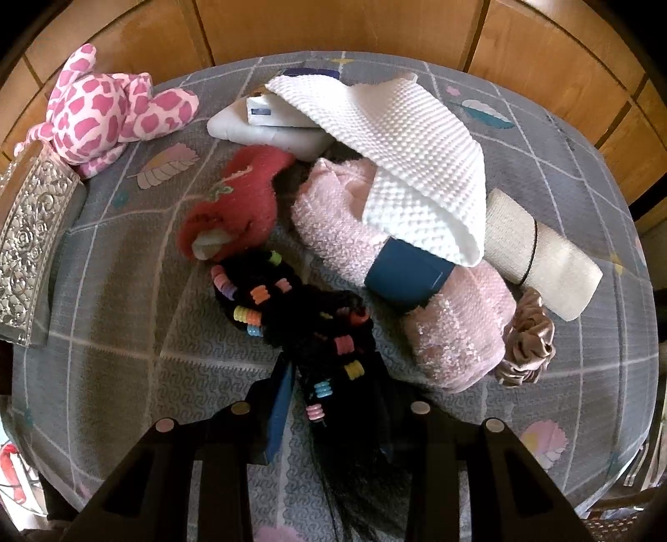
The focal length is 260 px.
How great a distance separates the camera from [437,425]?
6.4 cm

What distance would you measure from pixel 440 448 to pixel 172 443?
0.245ft

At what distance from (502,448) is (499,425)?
0.038ft

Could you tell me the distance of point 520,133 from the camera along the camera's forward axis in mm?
186

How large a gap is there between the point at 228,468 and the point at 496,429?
0.08m

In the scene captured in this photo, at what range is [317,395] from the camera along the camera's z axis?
0.09 m

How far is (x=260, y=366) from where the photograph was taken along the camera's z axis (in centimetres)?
12.6

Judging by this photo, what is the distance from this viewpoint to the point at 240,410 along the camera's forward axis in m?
0.07

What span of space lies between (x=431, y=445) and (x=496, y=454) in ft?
0.07

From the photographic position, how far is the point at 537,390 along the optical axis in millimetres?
117

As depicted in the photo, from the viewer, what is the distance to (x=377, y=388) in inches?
3.32

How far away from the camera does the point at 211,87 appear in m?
0.21

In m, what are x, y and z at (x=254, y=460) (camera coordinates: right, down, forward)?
(-0.020, 0.046, 0.056)

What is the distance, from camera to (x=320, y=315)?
0.10m

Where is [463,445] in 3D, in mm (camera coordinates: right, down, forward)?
(39, 45, 57)

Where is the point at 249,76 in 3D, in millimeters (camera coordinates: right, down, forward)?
(-96, -259, 219)
